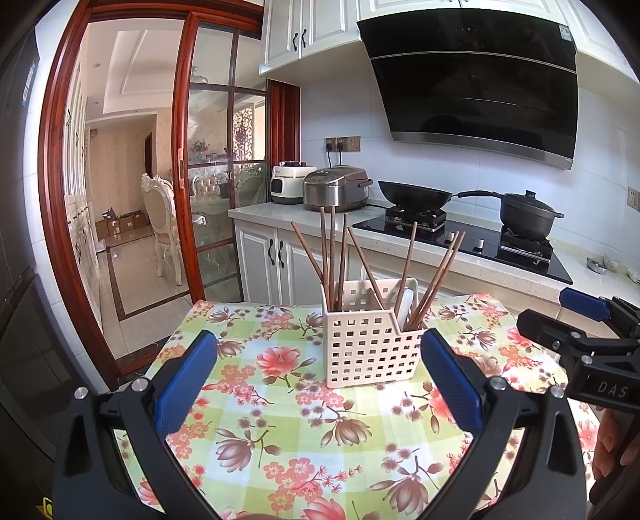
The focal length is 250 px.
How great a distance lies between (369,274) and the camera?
34.6 centimetres

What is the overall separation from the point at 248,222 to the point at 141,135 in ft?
17.34

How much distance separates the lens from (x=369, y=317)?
0.29 meters

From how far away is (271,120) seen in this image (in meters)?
1.47

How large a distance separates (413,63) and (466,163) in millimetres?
539

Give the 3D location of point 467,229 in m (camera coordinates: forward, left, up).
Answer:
(0.896, -0.623, 0.140)

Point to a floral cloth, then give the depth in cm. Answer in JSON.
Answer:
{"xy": [279, 404], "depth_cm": 31.8}

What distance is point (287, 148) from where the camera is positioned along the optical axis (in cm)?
160.5

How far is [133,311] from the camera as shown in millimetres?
1693

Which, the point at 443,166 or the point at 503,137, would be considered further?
the point at 443,166

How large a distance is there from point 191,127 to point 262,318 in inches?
48.68

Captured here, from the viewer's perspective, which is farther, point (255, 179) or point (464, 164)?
point (255, 179)

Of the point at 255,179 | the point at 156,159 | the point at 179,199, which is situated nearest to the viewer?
the point at 179,199

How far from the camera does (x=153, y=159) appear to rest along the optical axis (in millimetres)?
3891

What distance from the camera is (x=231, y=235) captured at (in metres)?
1.56

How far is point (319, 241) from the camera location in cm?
95.5

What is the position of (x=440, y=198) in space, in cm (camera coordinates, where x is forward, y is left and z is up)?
(80.8, -44.6, 23.8)

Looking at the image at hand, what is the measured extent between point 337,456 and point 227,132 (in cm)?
162.2
